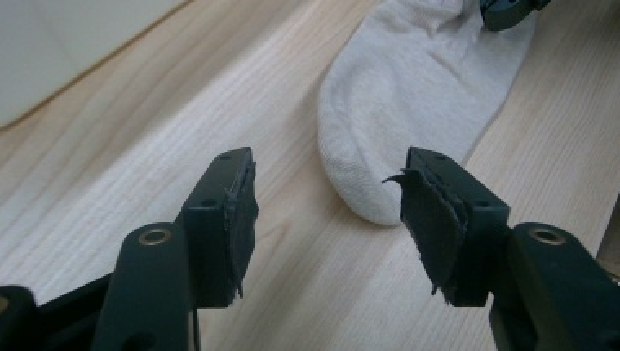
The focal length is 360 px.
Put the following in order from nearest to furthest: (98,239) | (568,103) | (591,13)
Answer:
(98,239), (568,103), (591,13)

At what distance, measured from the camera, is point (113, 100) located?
16.1 centimetres

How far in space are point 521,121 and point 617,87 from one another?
7.7 cm

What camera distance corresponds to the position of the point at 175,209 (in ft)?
0.481

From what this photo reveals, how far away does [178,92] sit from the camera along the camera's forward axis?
0.550 feet

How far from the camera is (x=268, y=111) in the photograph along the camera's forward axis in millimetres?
171

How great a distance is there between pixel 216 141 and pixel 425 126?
10.4cm

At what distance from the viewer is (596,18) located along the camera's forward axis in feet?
0.774

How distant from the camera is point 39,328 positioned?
60 millimetres

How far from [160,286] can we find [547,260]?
0.069 metres

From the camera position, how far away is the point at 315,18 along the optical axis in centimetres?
19.8

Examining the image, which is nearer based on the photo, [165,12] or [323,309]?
[323,309]

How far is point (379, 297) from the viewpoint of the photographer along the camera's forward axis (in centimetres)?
14.6

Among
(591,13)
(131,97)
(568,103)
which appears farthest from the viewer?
(591,13)

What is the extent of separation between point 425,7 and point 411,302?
171 millimetres

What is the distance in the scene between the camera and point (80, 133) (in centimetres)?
15.3

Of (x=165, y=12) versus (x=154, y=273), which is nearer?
(x=154, y=273)

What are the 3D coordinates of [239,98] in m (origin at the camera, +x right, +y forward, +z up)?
(-0.034, 0.171, 0.037)

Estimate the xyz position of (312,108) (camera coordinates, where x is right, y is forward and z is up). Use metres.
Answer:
(0.001, 0.176, 0.033)

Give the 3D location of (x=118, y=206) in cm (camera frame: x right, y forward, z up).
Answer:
(-7.9, 14.3, -1.3)

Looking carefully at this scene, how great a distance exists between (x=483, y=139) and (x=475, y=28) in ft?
0.246

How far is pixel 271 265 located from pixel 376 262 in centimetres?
4.5

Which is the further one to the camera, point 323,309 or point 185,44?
point 185,44
